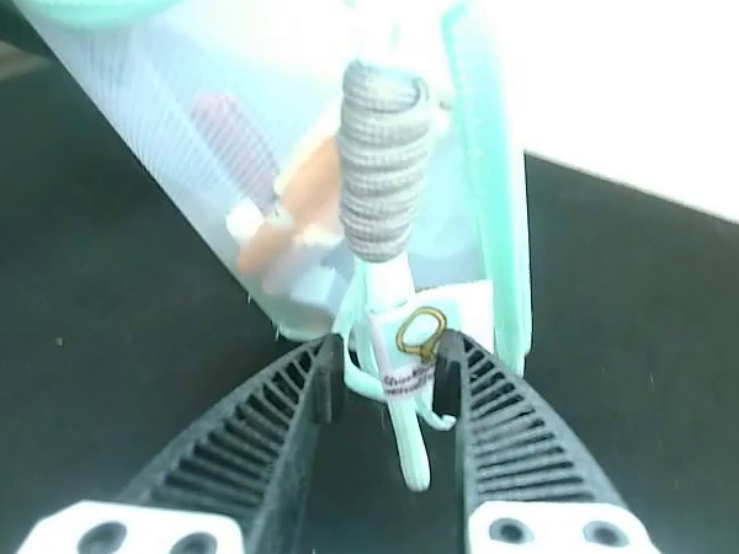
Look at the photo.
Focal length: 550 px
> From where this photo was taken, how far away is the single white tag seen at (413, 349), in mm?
130 millimetres
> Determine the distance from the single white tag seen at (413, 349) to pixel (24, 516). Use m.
0.193 metres
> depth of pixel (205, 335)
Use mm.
296 millimetres
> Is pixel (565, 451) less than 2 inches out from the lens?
No
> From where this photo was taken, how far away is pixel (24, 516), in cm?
22.6 centimetres
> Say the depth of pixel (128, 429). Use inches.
10.0 inches
